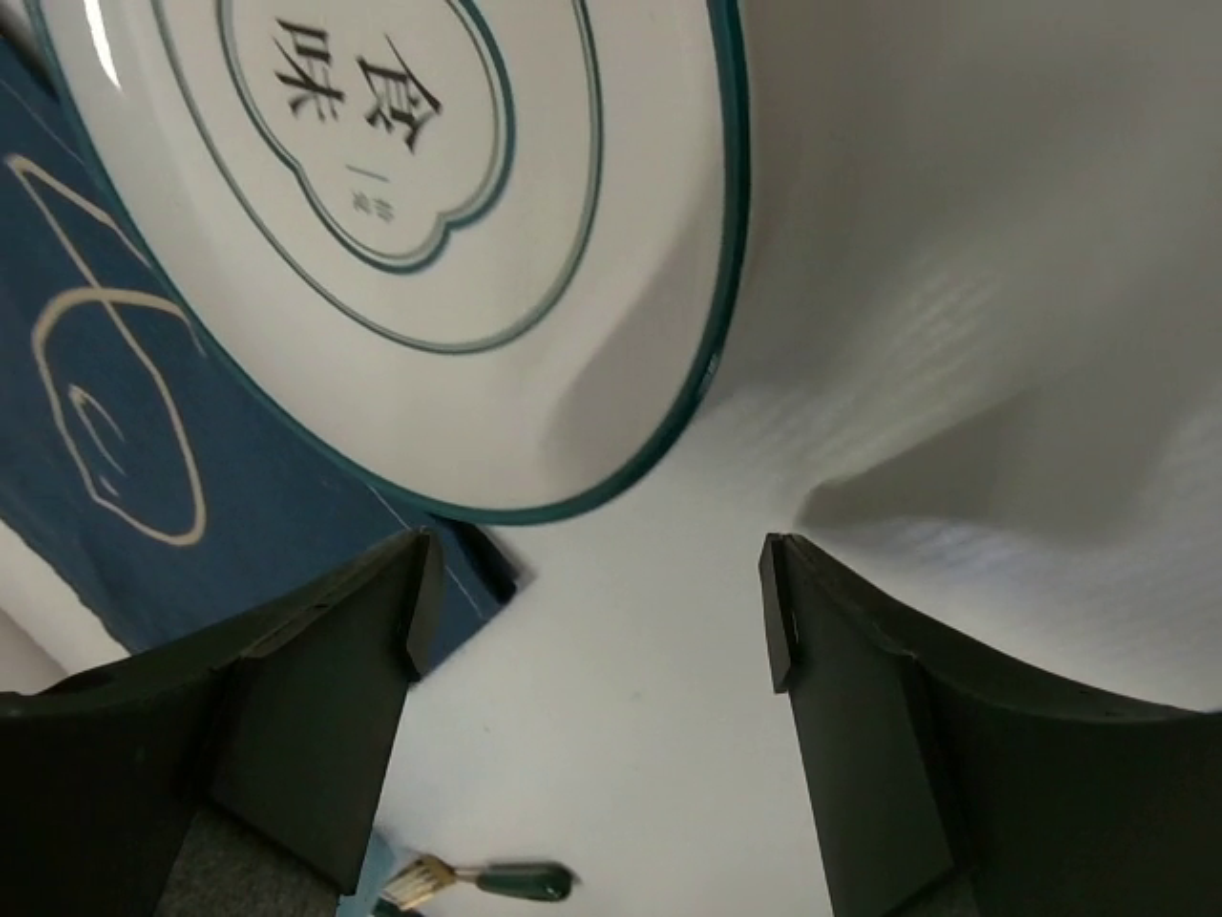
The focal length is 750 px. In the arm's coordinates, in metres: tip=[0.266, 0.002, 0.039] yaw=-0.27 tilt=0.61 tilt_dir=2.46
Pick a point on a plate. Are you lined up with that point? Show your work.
Plate: at (451, 220)
Going straight down, the gripper lands at: (665, 481)
Offset right in the picture ≈ -0.052 m
Offset up in the picture ≈ 0.049 m
Picture right, in the arm's axes = (cos(yaw), sin(yaw)) = (cos(-0.27), sin(-0.27)) = (0.964, -0.267)
Picture up, in the arm's axes = (-sin(yaw), cos(yaw)) = (0.267, 0.964)
Move = offset right × picture right + offset up × picture up = -0.052 × (0.964, -0.267) + 0.049 × (0.267, 0.964) = (-0.037, 0.061) m
Target = tip + move = (0.266, 0.002) + (-0.037, 0.061) = (0.229, 0.063) m
Distance to move = √((-0.037)² + 0.061²) = 0.071 m
Lined up (within 0.02 m)? 0.071 ≥ 0.02, so no
